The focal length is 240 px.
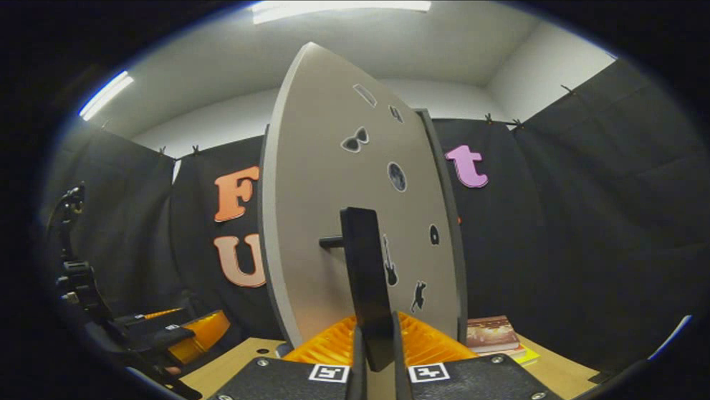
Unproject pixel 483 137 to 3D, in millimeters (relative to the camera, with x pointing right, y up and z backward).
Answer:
(725, 432, -1136)

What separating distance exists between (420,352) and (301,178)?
11.5 centimetres

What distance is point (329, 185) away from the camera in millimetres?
141

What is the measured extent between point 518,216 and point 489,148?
1.499 ft

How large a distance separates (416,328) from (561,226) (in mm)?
1201

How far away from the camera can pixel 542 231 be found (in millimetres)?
870

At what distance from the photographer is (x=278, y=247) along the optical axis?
102mm

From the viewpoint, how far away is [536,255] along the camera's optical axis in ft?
2.723

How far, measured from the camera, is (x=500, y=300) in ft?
2.570

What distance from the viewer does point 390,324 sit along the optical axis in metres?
0.112

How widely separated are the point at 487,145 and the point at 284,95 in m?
1.275

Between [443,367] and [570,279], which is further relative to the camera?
[570,279]

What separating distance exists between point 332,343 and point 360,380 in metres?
0.029

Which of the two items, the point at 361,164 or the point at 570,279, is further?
the point at 570,279

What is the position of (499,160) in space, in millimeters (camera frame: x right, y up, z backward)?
(770, 271, -1054)

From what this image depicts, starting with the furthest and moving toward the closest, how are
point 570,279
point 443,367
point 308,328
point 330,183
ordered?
point 570,279 > point 330,183 > point 308,328 > point 443,367

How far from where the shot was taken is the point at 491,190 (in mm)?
982

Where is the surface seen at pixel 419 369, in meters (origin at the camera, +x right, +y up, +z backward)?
(0.020, -0.063, -0.054)

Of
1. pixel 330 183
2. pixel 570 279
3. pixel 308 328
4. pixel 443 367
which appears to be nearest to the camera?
pixel 443 367

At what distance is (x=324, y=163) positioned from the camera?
143mm

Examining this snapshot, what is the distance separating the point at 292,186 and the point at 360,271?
0.061 m

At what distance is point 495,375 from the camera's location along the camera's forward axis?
0.135ft

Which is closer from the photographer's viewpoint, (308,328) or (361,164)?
(308,328)
